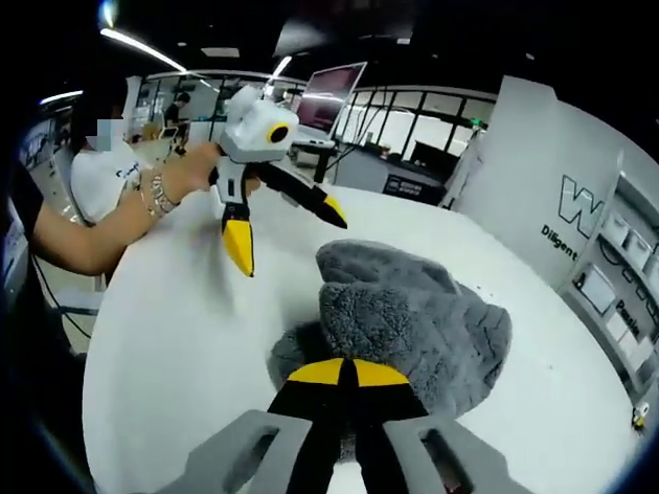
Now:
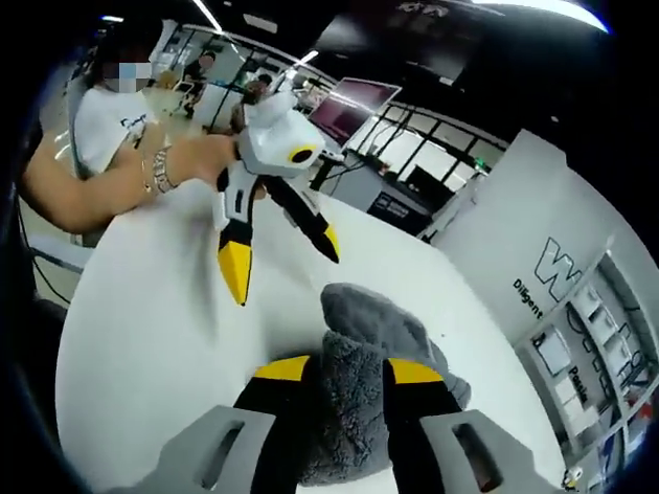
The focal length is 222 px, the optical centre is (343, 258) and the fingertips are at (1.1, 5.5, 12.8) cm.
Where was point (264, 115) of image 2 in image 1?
[234, 110]
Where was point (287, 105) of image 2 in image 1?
[253, 97]
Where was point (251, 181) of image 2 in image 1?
[240, 170]
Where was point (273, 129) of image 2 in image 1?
[246, 119]
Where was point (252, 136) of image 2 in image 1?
[229, 131]
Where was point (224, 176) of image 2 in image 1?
[214, 173]
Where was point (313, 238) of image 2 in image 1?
[316, 210]
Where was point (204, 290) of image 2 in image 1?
[218, 282]
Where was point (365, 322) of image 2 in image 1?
[362, 267]
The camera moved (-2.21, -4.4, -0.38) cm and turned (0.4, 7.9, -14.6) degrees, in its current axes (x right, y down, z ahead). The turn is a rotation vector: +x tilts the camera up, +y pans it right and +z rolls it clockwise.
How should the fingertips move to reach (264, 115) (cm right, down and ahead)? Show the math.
Match in image 1: (234, 110)
Lens distortion: too large to triangulate
Estimated depth ≈ 17.6 cm
Right of the camera ≈ -7.9 cm
Down from the camera ≈ -14.2 cm
From the fingertips = (right, down, depth) - fingertips = (-7.9, -14.2, 17.6) - (1.1, 5.5, 12.8) = (-9.0, -19.7, 4.8) cm
Would closing now pinch that exact spot? no
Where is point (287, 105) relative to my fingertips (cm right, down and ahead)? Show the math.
Match in image 1: (253, 97)
Lens distortion: too large to triangulate
Estimated depth ≈ 17.6 cm
Right of the camera ≈ -5.6 cm
Down from the camera ≈ -15.3 cm
From the fingertips = (right, down, depth) - fingertips = (-5.6, -15.3, 17.6) - (1.1, 5.5, 12.8) = (-6.7, -20.8, 4.8) cm
Would closing now pinch that exact spot? no
